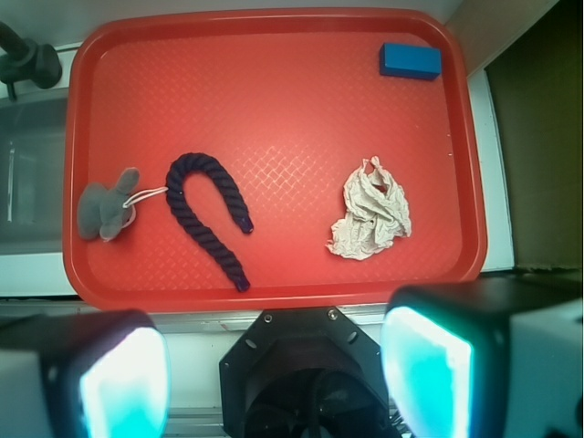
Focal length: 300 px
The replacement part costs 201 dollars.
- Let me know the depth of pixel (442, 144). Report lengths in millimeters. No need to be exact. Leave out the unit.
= 305
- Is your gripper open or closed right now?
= It is open.
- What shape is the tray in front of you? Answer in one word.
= Rectangular
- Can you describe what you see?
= I see a red tray holding a small grey toy mouse, a dark twisted rope, a crumpled pale piece of material and a blue block, with my gripper at the bottom of the view.
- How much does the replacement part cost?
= The replacement part costs 201 dollars.
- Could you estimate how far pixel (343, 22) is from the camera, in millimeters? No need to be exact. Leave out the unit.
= 308
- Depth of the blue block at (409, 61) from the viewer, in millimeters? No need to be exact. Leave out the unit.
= 302
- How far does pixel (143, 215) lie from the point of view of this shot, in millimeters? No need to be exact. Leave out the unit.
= 291
